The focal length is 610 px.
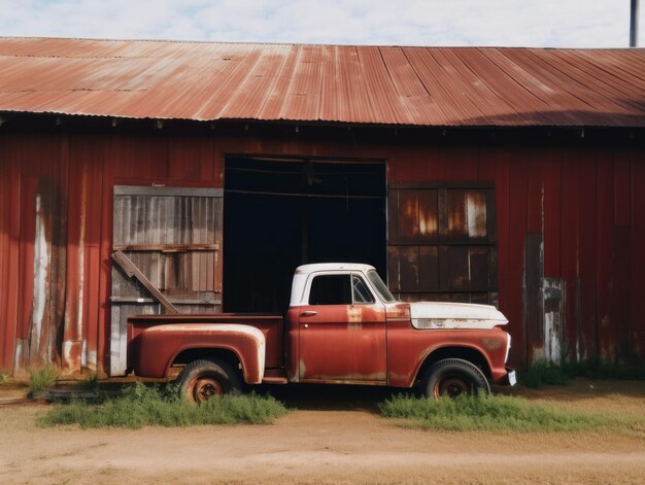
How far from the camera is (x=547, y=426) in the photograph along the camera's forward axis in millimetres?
6422

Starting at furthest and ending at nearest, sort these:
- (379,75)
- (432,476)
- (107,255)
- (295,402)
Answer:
(379,75)
(107,255)
(295,402)
(432,476)

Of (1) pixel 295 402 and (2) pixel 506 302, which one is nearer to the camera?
(1) pixel 295 402

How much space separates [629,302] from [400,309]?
4.75 m

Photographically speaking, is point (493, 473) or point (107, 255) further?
point (107, 255)

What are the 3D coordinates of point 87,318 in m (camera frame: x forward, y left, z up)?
(9.32, 3.60, -1.17)

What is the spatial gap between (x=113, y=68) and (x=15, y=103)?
3.18m

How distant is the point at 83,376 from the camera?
360 inches

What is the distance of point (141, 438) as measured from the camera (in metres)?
6.19

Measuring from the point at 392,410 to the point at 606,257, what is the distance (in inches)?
194

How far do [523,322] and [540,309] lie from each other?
34 centimetres

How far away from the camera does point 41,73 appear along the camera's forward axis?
11.4 m

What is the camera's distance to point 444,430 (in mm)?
6301

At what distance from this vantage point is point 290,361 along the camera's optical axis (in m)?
7.04

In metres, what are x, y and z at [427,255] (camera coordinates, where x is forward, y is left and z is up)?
(9.66, -1.66, -0.21)

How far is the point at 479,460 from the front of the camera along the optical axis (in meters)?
5.30

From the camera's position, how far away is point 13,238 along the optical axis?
935cm

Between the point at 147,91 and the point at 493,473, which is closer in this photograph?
the point at 493,473

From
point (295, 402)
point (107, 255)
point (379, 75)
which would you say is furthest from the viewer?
point (379, 75)

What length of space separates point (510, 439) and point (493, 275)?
3.96m

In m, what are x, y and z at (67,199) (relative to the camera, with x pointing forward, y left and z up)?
(9.45, 3.95, 0.67)

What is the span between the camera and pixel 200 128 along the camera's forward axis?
9555 mm

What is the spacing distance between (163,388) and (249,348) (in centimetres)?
208
